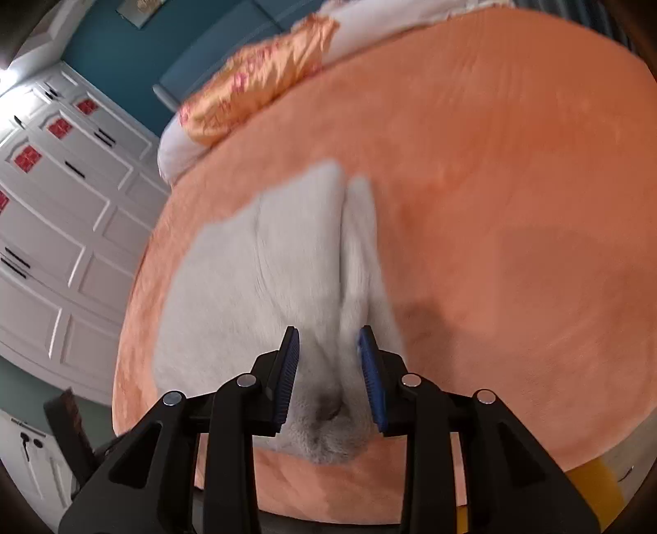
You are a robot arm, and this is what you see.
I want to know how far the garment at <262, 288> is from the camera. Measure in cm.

From the viewpoint of this photo, the garment at <262, 288> is 18.4 cm away.

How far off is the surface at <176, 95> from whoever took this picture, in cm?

From the viewpoint of this photo, the surface at <176, 95> is 134.7 cm away.

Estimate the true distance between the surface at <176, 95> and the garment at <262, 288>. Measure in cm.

The 3D distance between the surface at <176, 95> and the garment at <262, 288> comes to 209.5 cm.

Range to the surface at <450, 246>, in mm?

Looking through the camera, the surface at <450, 246> is about 179 mm away.

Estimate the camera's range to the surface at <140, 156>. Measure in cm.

From where the picture was taken, the surface at <140, 156> is about 154.0 cm away.

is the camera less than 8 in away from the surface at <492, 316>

Yes.

